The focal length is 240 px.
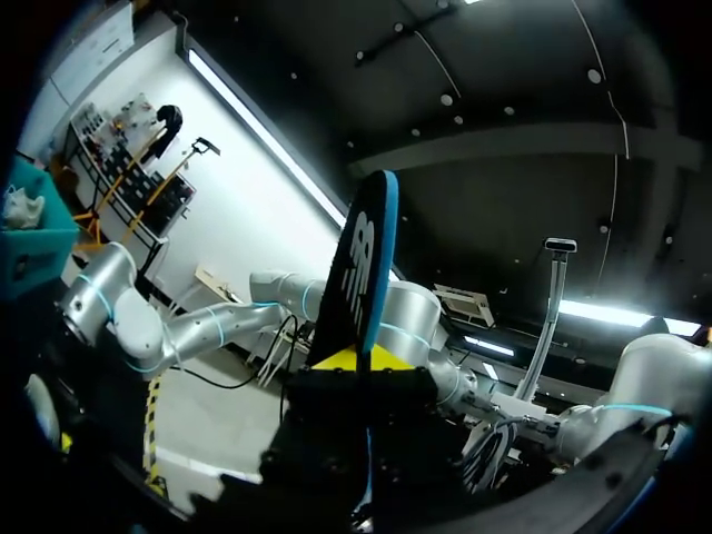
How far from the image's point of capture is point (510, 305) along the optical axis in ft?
11.818

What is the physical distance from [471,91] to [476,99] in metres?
0.089

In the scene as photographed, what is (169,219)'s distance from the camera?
190.6cm

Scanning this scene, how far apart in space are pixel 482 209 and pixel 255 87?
3.291 m

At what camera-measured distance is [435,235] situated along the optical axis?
11.591ft

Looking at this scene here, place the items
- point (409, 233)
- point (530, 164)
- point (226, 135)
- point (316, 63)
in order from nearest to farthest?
point (530, 164) < point (316, 63) < point (226, 135) < point (409, 233)

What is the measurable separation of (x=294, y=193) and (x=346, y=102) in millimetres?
1399

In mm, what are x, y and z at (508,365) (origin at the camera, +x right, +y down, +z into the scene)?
(3443, 2392, 4268)

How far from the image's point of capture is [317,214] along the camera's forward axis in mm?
3291

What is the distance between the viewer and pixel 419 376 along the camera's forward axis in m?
0.078

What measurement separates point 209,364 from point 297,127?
9.997 feet

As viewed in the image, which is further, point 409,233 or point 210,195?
point 409,233

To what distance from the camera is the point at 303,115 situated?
2616 mm

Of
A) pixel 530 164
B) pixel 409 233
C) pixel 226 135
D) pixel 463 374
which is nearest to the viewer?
pixel 463 374

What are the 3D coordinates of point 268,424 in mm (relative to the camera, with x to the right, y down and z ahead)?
(-881, 1551, 1724)

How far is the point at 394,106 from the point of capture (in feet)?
6.886

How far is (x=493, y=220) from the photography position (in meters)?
2.619

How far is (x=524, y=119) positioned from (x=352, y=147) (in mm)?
2245

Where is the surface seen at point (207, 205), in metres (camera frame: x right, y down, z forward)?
(-1.868, -0.698, 2.359)

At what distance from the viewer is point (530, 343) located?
3513 millimetres

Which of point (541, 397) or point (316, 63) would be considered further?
point (541, 397)

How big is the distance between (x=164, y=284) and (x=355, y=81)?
3295 millimetres

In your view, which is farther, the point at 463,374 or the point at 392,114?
the point at 392,114
